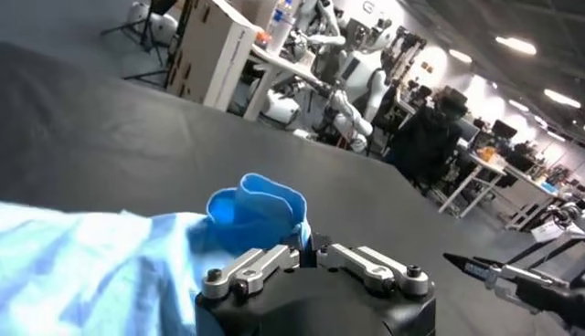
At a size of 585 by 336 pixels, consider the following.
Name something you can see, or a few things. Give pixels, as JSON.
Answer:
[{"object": "T-shirt", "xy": [258, 210]}]

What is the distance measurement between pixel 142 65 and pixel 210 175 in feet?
8.79

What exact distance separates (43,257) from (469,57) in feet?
22.21

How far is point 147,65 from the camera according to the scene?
105.48 inches

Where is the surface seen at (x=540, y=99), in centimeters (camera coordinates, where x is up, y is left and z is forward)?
(122.5, -435.2, 521.4)

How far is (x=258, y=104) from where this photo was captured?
1643 mm

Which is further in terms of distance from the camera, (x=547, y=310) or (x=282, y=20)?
(x=282, y=20)

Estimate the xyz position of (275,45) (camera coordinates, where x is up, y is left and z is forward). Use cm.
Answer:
(57.9, 8.1, 140.3)

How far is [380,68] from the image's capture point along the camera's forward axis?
2.01 meters

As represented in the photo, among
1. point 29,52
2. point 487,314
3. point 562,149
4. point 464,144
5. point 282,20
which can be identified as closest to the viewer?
point 29,52

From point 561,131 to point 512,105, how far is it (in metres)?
0.89

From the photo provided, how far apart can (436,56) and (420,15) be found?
0.88 metres

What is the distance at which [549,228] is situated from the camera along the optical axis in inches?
75.63

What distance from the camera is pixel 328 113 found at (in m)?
2.30

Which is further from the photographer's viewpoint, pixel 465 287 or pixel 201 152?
pixel 465 287

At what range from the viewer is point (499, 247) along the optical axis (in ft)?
11.11

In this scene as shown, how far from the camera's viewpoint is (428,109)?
113.07 inches

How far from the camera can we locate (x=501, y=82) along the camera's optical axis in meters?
5.48
